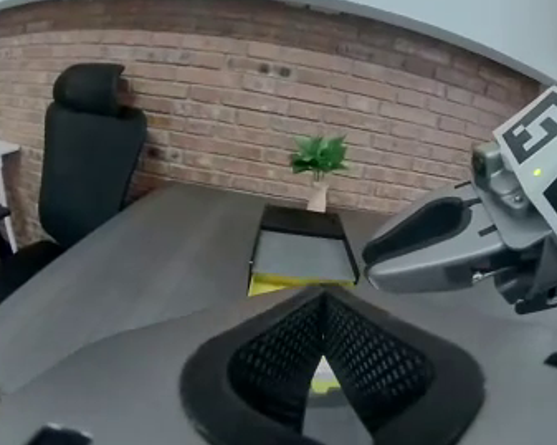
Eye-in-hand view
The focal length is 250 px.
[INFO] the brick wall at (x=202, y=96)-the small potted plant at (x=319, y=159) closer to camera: small potted plant
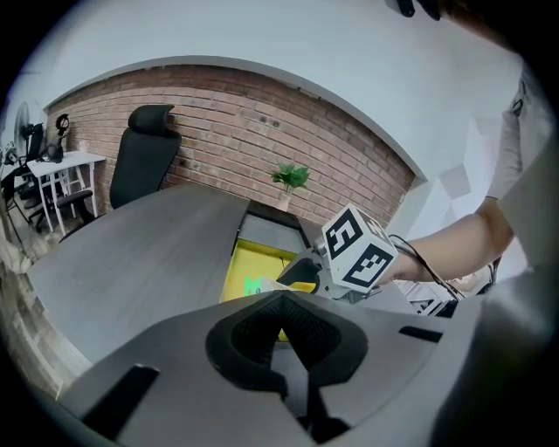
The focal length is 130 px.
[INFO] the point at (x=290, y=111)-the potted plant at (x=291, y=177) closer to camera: potted plant at (x=291, y=177)
